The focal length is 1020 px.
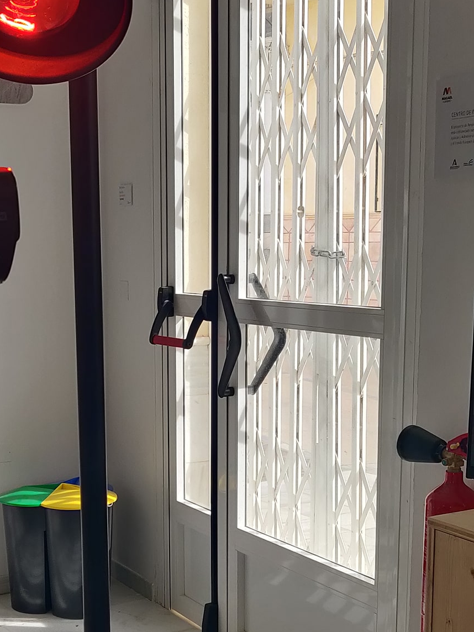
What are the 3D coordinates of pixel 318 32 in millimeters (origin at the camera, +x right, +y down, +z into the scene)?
(220, -781, 2974)

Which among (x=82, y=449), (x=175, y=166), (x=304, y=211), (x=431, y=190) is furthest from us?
(x=175, y=166)

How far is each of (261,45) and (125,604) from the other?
2.10m

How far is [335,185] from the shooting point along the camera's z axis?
2.91 m

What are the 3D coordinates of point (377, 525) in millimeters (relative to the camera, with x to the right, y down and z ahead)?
(373, 560, 2728)

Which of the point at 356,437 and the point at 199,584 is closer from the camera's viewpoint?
the point at 356,437

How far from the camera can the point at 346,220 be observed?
9.41ft

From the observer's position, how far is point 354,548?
288cm

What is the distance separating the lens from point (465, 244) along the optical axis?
2.39 m

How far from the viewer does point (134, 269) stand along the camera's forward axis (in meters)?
3.89

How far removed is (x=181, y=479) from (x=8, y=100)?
155 centimetres

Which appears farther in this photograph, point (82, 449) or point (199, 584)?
point (199, 584)

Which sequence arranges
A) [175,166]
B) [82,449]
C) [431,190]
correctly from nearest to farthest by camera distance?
[82,449] → [431,190] → [175,166]

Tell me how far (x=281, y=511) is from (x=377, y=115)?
1.22m

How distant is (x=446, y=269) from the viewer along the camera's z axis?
2447mm

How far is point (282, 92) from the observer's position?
310cm

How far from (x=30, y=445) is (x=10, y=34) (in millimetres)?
2856

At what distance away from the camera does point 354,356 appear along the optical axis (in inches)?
112

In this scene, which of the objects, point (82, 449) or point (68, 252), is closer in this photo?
point (82, 449)

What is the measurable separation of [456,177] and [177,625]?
2.01m

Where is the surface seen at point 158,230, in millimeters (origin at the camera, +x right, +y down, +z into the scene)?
(-284, -306, 3708)

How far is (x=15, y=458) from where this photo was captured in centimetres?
394

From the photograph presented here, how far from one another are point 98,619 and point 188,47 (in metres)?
2.47
